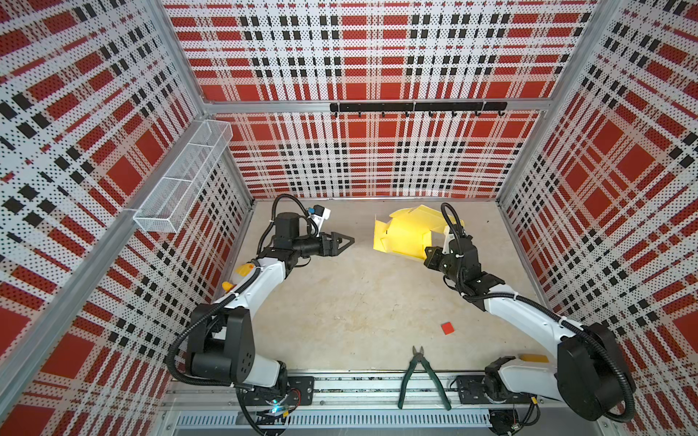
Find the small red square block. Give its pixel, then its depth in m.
(447, 327), 0.868 m
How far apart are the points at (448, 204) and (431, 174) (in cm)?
52.5
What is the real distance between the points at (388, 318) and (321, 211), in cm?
42.3
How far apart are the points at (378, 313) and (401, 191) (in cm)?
60.8
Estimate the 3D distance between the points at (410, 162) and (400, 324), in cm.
66.0
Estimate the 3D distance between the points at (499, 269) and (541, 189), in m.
0.53
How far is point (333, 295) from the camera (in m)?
0.94
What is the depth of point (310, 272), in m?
1.01
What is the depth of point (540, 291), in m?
1.00
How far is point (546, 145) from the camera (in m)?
0.97
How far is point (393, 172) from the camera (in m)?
1.18
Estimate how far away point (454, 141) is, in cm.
105.5
